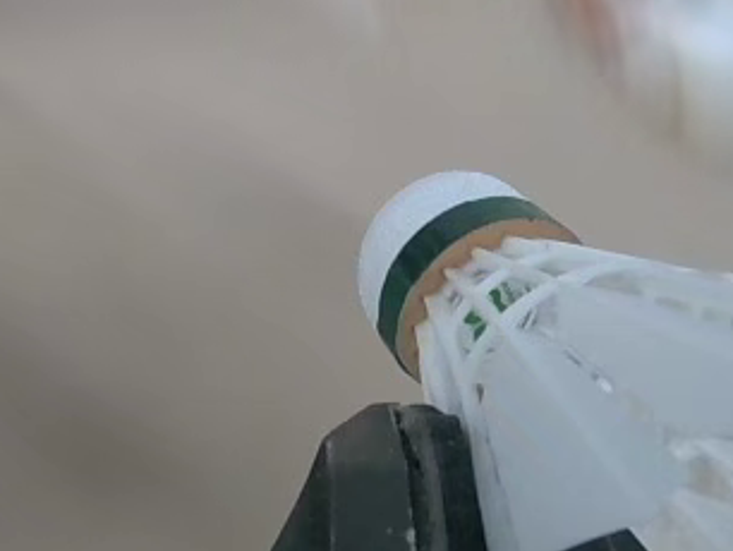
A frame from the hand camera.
Tell me: point (513,473) or point (518,245), which is nearer the camera?
point (513,473)
Is point (384,410) out past 60 millimeters from the camera?
yep
what depth is point (470,482) at
(Unit: millimetres) Number only.
73
what depth is point (494,365) at
(Unit: millimetres) Number only.
85
How far away from the viewer does point (683,49) sit? (Unit: millimetres) Number only.
341
How far is point (590,97) from where the picture was taken? (Unit: millimetres) Number only.
328
what's the real distance point (518,245) to point (384,410)
(Unit: millimetres) Number only.
30
